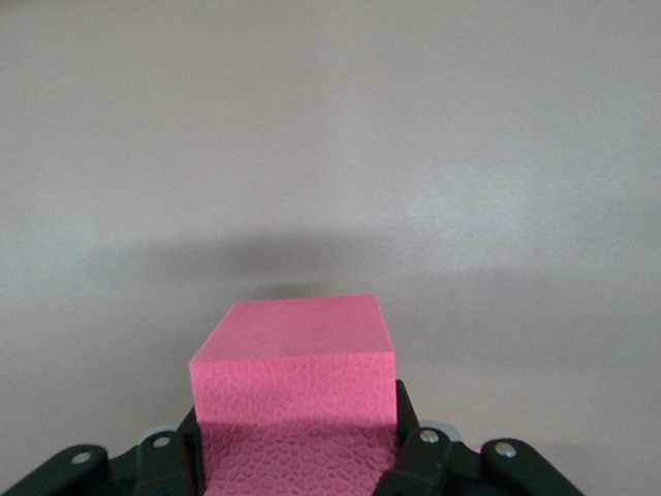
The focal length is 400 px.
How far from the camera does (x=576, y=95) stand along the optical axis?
264 mm

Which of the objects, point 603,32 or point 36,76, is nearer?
point 603,32

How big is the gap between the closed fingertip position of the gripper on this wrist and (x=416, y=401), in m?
0.14

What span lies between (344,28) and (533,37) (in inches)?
5.01

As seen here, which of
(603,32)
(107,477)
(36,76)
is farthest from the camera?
(36,76)

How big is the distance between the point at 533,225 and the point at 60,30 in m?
0.37

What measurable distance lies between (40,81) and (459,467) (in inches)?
14.36

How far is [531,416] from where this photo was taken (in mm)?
273

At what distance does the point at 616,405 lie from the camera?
268 millimetres

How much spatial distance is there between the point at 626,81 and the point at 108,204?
369mm

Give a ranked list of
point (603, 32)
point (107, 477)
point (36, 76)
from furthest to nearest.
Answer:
point (36, 76) > point (603, 32) > point (107, 477)

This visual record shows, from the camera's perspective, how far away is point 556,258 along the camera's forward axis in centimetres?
26.9

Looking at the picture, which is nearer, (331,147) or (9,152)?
(331,147)

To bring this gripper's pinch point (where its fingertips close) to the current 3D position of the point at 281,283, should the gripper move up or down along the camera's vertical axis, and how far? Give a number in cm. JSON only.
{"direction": "up", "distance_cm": 3.6}

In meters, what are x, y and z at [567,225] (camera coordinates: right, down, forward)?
(0.158, -0.016, 0.267)

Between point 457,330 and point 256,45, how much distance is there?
0.800 ft

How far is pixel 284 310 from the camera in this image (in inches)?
6.60

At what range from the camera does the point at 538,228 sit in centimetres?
26.9

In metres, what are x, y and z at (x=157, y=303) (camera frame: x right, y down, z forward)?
(-0.129, 0.040, 0.293)

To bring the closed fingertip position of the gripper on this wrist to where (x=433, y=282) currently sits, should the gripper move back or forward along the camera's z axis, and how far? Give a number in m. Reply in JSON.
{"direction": "forward", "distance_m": 0.112}

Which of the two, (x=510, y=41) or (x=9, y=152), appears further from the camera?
(x=9, y=152)

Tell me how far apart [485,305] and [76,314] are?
299 millimetres

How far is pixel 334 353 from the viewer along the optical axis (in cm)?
12.0

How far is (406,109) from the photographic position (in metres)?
0.27

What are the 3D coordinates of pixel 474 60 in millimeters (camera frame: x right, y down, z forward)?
(96, -128, 269)

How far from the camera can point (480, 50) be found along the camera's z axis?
0.27 meters

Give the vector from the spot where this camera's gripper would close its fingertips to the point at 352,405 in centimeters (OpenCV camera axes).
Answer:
(1.7, -1.3, -4.4)
